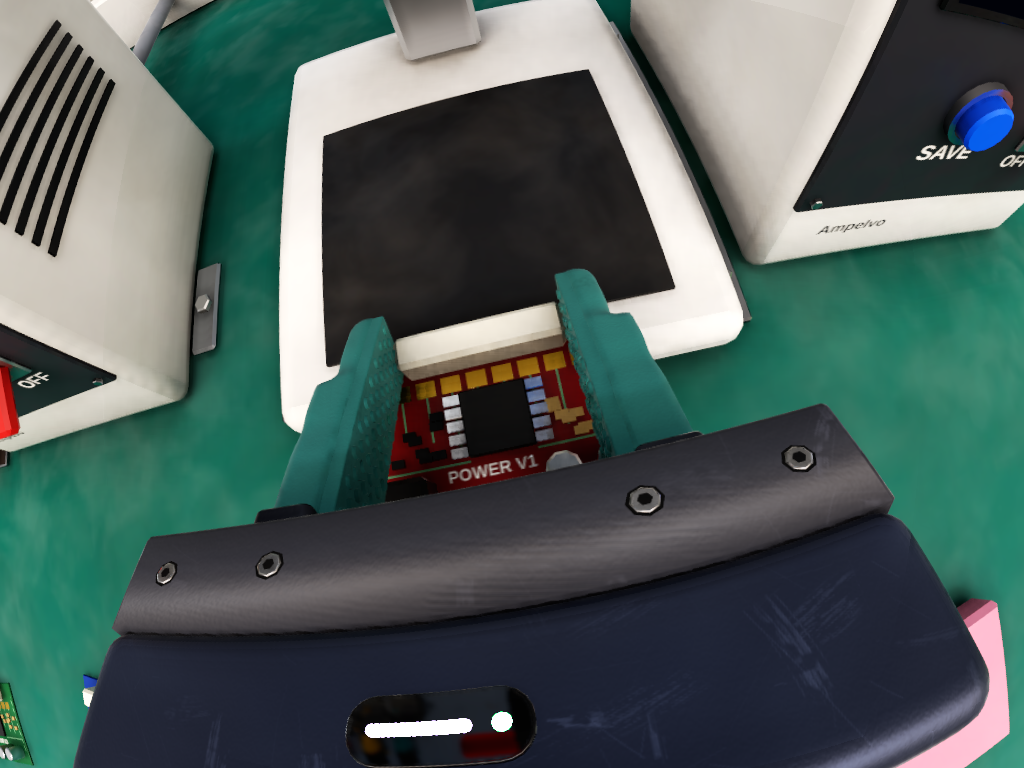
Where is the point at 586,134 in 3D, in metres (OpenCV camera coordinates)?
(0.031, -0.104, 0.199)

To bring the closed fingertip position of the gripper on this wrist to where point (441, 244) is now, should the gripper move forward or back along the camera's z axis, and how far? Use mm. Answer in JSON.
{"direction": "forward", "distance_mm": 41}

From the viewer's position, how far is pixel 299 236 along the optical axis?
207 mm

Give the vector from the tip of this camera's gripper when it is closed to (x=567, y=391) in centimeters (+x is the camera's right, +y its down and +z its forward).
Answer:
(2.7, 2.0, 0.0)

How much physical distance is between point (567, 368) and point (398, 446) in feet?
0.18

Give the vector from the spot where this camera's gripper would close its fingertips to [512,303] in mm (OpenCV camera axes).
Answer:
(11, -10, 31)

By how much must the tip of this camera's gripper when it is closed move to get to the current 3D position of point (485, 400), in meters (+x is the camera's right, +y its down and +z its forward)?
(0.003, 0.023, 0.000)

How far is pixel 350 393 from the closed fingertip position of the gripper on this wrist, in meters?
0.05

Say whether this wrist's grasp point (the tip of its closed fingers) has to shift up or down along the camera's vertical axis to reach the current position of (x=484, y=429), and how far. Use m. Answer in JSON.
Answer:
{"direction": "down", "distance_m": 0.031}

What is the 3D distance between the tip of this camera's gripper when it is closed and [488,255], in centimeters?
4.8

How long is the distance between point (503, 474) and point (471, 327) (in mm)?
43

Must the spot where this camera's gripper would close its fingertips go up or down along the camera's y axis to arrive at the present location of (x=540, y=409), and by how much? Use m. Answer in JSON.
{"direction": "down", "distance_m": 0.025}

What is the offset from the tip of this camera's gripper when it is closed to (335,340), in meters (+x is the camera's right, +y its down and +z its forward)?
(-0.056, 0.002, 0.036)

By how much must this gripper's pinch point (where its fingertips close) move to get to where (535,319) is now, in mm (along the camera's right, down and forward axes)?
(17, 0, -6)

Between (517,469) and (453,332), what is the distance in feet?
0.14

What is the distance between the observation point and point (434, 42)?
21.9cm

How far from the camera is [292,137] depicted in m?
0.23

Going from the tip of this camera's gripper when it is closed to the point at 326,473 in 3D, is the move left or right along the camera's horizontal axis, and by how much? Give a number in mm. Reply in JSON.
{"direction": "left", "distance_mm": 25}

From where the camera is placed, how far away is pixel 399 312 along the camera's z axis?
18.7 centimetres

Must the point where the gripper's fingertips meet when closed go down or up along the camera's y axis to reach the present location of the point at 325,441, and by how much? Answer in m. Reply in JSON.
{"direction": "down", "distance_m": 0.030}
